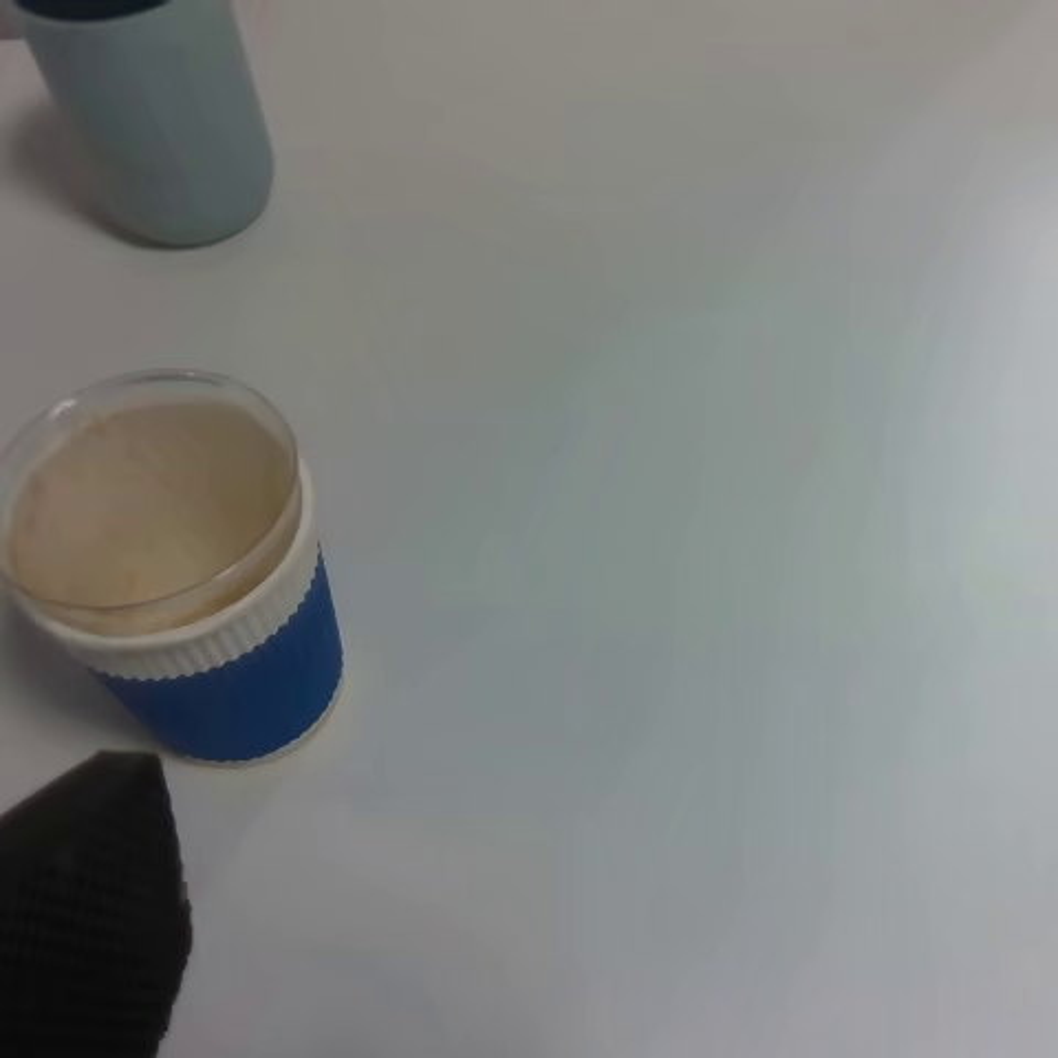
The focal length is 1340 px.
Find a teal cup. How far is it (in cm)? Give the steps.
Pixel: (148, 111)
Edge pixels: (73, 133), (251, 82)
Size in the image = √((251 - 73)² + (133 - 82)²) = 185 px
Actual size ≈ 6.2 cm
Distance = focal length × actual size / size in the image = 1340 × 6.2 / 185 = 44.9 cm
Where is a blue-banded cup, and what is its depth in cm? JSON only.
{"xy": [181, 578], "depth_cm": 31.6}
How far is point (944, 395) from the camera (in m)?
0.485
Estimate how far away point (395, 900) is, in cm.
35.2
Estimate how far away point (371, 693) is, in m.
0.390
